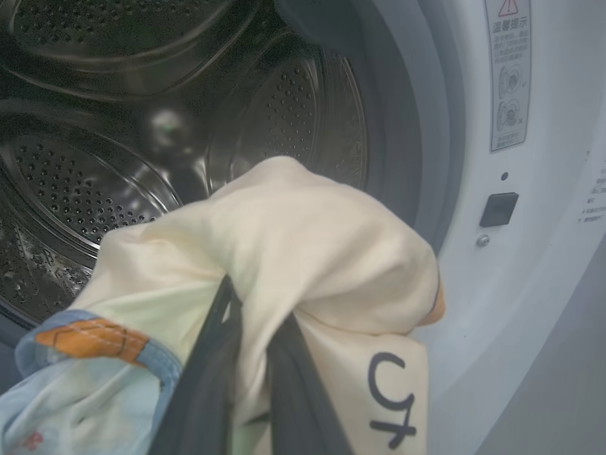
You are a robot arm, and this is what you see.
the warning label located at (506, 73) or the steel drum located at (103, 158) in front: The warning label.
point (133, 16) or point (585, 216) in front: Point (585, 216).
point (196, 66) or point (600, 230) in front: Point (600, 230).
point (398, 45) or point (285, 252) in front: Point (285, 252).
